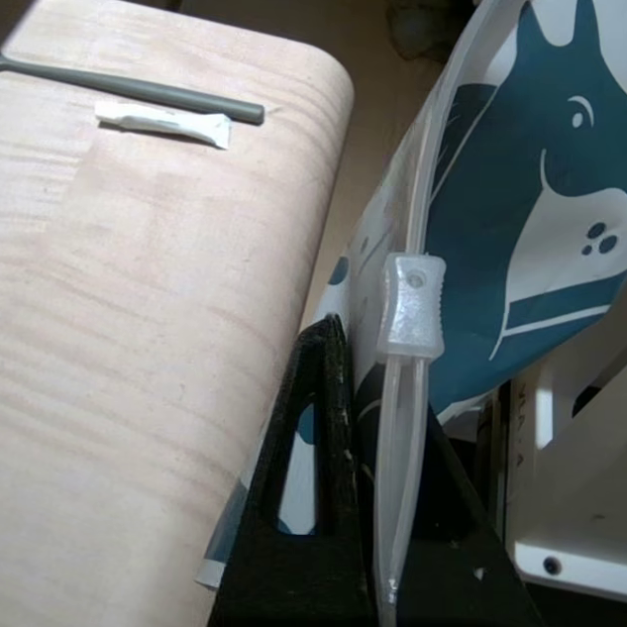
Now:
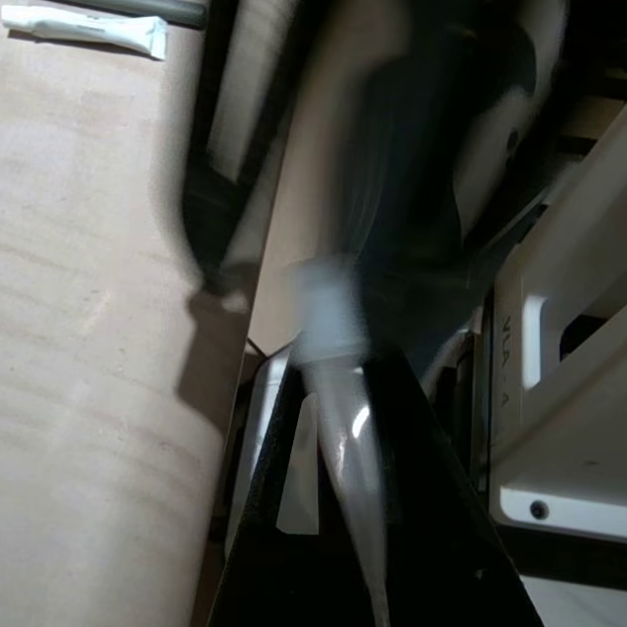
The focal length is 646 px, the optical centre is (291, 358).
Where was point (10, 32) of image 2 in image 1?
[100, 123]
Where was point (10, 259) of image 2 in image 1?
[91, 305]
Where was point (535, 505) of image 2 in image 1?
[548, 561]
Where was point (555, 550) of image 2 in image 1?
[569, 605]
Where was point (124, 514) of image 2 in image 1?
[177, 524]
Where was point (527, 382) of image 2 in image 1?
[540, 443]
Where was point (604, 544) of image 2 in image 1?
[616, 602]
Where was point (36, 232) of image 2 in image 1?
[114, 284]
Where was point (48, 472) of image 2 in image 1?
[114, 484]
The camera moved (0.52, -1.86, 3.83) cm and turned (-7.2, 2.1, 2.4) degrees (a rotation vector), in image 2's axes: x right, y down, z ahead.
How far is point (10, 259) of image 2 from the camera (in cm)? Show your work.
Match in image 1: (91, 305)
Lens distortion: small
With the camera's turn undone = (91, 305) rotated by (7.2, -2.1, -2.4) degrees = (57, 230)
Disparity in x = 57 - 10 = 47 px
Pixels from centre = 57 - 291 = -234 px
Depth = (focal length × move right - pixels from centre × move ahead) / disparity = (646 × 0.52 - (-234) × 3.83) / 47 = (335.92 - (-896.22)) / 47 = 1232.14 / 47 = 26.2 cm
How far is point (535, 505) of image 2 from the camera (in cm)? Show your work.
Match in image 1: (548, 561)
Lens distortion: small
With the camera's turn undone = (548, 561) rotated by (7.2, -2.1, -2.4) degrees = (520, 463)
Disparity in y = 463 - 505 = -42 px
Pixels from centre = 463 - 358 = 105 px
Depth = (focal length × move down - pixels from centre × move ahead) / disparity = (646 × (-1.86) - 105 × 3.83) / (-42) = (-1201.56 - 402.15) / (-42) = -1603.71 / (-42) = 38.2 cm
